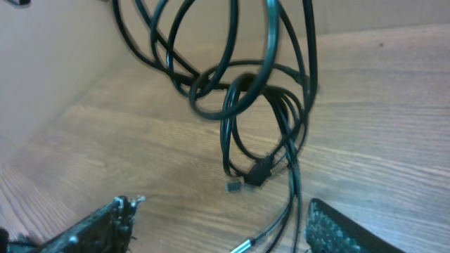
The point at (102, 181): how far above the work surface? 0 millimeters
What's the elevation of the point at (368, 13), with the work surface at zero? 43 millimeters
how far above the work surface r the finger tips 263 millimeters
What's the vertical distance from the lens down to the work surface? 350 millimeters
